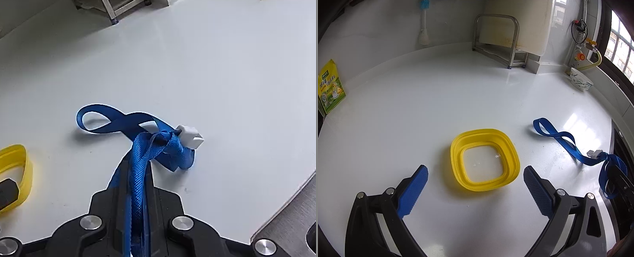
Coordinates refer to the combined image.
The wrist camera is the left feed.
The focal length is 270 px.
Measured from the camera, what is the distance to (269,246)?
0.229 ft

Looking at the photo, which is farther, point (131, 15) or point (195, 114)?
point (131, 15)

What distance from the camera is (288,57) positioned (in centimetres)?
23.2

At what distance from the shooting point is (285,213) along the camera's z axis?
0.145 metres

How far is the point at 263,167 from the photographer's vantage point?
0.560 ft

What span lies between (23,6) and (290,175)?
59.4 centimetres

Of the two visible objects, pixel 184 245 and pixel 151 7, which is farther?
pixel 151 7

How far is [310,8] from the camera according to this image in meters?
0.278

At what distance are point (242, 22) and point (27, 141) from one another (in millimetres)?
294

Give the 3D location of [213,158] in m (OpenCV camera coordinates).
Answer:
(0.040, 0.022, 0.189)

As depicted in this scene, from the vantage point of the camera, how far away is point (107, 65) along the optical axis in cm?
32.5

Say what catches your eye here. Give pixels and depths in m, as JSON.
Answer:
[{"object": "white counter", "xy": [240, 75], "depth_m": 0.238}, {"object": "blue lanyard strap", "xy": [139, 156], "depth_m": 0.117}, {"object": "white clip", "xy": [191, 137], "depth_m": 0.177}]

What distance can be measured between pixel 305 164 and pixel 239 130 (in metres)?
0.059

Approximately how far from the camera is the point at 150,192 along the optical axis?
0.097 meters

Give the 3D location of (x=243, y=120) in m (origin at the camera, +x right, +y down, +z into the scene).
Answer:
(0.068, -0.006, 0.203)

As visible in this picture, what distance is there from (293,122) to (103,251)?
17.1cm

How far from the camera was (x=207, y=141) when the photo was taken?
20.1cm

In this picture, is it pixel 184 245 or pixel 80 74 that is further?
pixel 80 74
